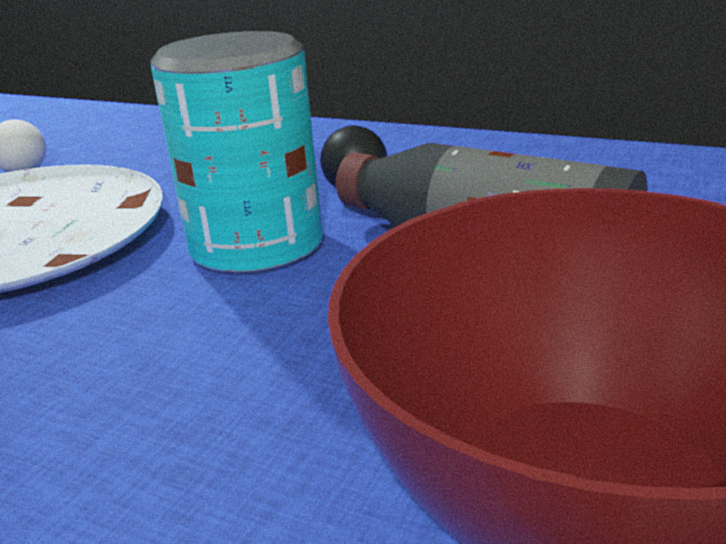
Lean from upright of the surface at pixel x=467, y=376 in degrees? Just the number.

31

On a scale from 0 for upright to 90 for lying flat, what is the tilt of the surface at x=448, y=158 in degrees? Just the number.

69

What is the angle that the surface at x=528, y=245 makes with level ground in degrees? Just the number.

75

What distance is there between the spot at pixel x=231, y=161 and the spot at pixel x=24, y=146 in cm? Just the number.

25.6

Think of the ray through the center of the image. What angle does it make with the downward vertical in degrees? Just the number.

62

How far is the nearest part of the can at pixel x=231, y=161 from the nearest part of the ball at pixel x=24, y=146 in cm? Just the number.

19.0

